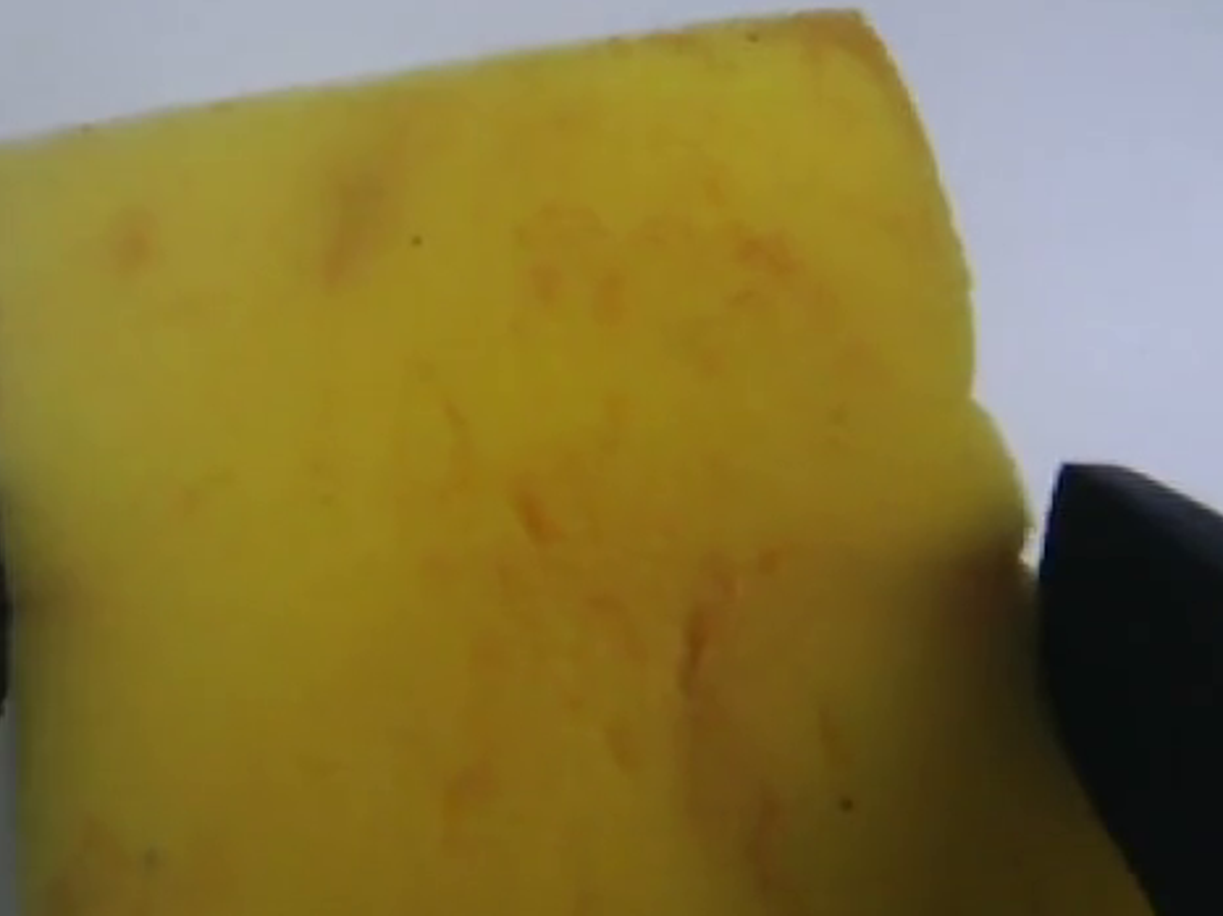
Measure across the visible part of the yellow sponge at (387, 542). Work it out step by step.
Real size ≈ 9.4 cm
Edge pixels: (9, 579), (1020, 482)
Apparent size = √((1020 − 9)² + (579 − 482)²) = 1016 px
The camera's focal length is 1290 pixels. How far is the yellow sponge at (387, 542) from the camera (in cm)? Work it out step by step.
Depth = focal length × real size ÷ apparent size = 1290 × 9.4 ÷ 1016 = 11.9 cm
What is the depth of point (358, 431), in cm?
12.2
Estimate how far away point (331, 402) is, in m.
0.12
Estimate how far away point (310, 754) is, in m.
0.11
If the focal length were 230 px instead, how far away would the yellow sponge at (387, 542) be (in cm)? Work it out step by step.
Depth = focal length × real size ÷ apparent size = 230 × 9.4 ÷ 1016 = 2.1 cm
